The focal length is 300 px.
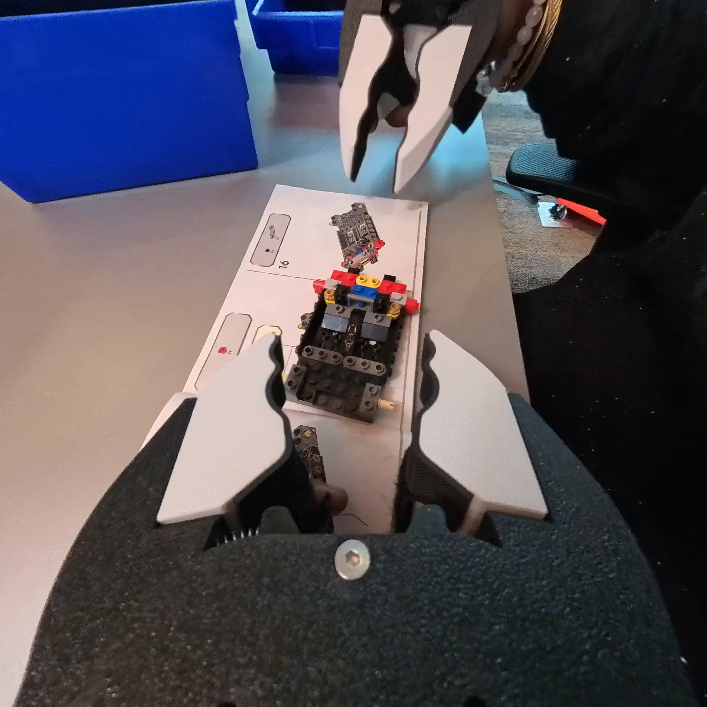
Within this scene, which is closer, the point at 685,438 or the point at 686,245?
the point at 685,438

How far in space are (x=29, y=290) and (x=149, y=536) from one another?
0.794ft

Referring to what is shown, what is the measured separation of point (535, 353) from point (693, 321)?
83 millimetres

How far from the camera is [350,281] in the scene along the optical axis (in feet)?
0.617

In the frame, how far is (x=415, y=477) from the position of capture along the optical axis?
75 millimetres

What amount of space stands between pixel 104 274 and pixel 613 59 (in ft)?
1.302

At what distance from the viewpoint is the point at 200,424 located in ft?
0.266

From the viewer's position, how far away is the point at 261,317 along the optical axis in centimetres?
19.1

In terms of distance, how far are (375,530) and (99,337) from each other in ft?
0.642

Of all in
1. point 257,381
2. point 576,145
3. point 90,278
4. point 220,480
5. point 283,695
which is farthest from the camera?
point 576,145

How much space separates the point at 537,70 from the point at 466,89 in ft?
0.343

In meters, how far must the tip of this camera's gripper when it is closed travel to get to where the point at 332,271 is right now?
0.082

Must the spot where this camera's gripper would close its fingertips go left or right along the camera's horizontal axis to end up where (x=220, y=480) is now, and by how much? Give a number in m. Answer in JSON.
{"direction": "left", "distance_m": 0.030}

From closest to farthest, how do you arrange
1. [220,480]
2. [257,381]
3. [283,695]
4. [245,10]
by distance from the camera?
[283,695], [220,480], [257,381], [245,10]

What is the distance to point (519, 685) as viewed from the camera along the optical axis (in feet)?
0.123

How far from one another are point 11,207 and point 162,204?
0.119 meters

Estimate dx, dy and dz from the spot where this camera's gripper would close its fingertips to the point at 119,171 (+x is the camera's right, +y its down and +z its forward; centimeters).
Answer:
(-18.6, -13.7, 9.3)

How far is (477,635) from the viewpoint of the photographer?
0.136ft

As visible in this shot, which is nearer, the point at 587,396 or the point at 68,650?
the point at 68,650

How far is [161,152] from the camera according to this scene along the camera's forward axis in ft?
0.766

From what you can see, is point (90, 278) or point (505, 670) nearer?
point (505, 670)

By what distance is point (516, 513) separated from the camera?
60mm

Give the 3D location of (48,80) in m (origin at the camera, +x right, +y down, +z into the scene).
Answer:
(-0.186, -0.166, 0.181)

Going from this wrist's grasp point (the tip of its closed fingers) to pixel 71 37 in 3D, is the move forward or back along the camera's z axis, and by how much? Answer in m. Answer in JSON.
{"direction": "forward", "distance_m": 0.023}

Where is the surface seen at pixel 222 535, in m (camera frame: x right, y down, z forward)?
(-0.027, 0.038, 0.062)

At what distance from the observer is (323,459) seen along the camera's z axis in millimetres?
140

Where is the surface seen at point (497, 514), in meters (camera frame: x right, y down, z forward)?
(0.029, 0.033, 0.060)
